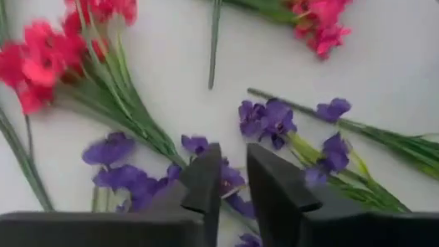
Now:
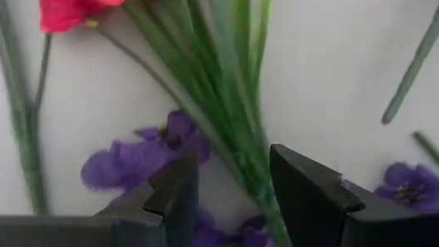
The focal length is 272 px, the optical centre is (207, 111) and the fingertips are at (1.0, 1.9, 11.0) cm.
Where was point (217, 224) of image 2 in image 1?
[149, 174]
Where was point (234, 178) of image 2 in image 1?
[152, 149]
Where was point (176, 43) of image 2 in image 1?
[96, 98]
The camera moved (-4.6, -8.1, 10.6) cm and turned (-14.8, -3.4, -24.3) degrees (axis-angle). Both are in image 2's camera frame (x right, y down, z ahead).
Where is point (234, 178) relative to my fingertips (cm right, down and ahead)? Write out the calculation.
In image 1: (152, 149)
Lens distortion: small
With the camera's turn undone = (152, 149) rotated by (14.8, 3.4, 24.3) degrees = (172, 58)
Shift in y = 58 - 178 = -120 px
Pixels from centre = 58 - 111 = -53 px
Depth = (focal length × move down - pixels from centre × move ahead) / shift = (272 × (-8.1) - (-53) × 10.6) / (-120) = (-2203.2 - (-561.8)) / (-120) = -1641.4 / (-120) = 13.7 cm
Right of the camera = (x - centre x) × depth / focal length = (234 - 207) × 13.7 / 272 = 1.4 cm
Down from the camera = (y - centre y) × depth / focal length = (178 - 111) × 13.7 / 272 = 3.4 cm
From the fingertips = (right, down, depth) - fingertips = (1.4, 3.4, 13.7) - (1.0, 1.9, 11.0) = (0.4, 1.5, 2.7) cm
Would the fingertips close on that exact spot? no
